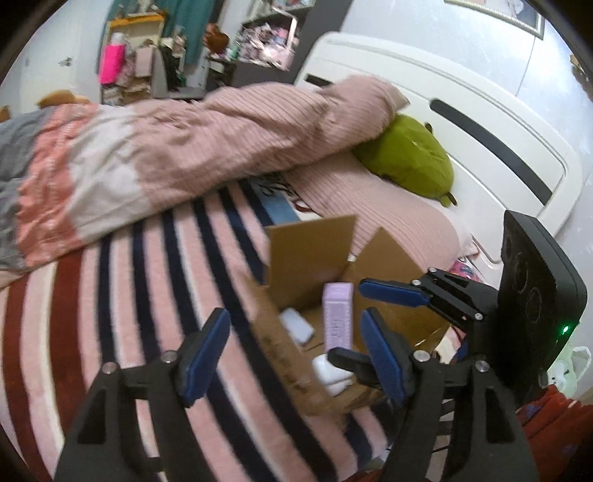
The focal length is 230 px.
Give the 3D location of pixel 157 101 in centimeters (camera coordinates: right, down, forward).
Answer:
(-40.2, -43.5, 46.3)

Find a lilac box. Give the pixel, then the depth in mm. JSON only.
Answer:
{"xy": [336, 315], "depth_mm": 296}

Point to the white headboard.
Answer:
(463,93)

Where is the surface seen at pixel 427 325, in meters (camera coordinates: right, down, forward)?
(0.155, 0.088, 0.225)

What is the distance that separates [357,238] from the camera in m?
0.469

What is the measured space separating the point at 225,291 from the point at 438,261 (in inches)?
17.00

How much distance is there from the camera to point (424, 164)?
1.722 ft

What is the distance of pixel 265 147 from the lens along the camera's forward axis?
1.363ft

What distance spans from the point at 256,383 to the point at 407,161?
0.624 meters

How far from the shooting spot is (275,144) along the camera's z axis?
421 millimetres

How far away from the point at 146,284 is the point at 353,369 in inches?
12.77

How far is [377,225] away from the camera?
1.502ft

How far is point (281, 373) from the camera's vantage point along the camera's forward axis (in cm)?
26.0

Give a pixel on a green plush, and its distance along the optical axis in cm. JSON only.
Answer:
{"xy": [411, 156], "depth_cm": 53.4}

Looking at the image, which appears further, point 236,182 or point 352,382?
point 236,182

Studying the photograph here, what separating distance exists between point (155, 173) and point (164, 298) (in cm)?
22.7

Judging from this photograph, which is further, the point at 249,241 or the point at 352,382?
the point at 249,241

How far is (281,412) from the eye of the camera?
23.9 cm

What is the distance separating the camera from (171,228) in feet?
1.297

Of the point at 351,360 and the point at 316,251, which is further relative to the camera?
the point at 316,251
